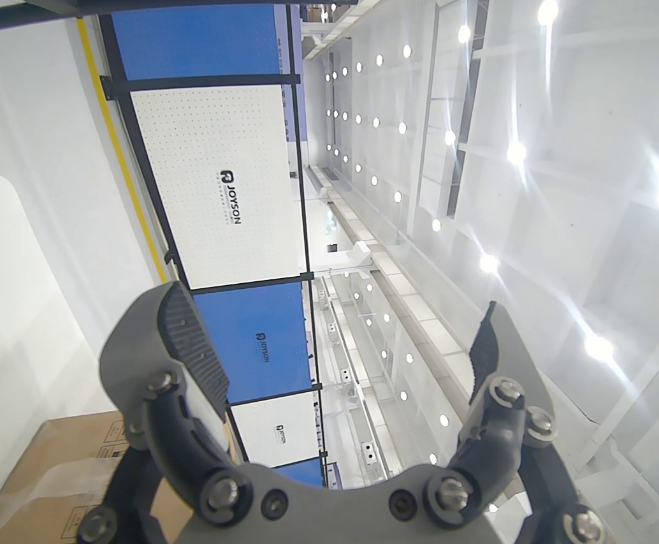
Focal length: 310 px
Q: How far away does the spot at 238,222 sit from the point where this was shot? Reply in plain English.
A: Approximately 7.9 feet.
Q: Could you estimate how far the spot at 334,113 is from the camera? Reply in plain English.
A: Estimated at 45.6 feet.
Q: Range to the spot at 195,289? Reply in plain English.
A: I'd estimate 8.6 feet.
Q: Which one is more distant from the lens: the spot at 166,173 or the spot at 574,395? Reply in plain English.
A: Probably the spot at 574,395.
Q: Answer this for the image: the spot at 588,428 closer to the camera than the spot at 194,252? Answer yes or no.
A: No
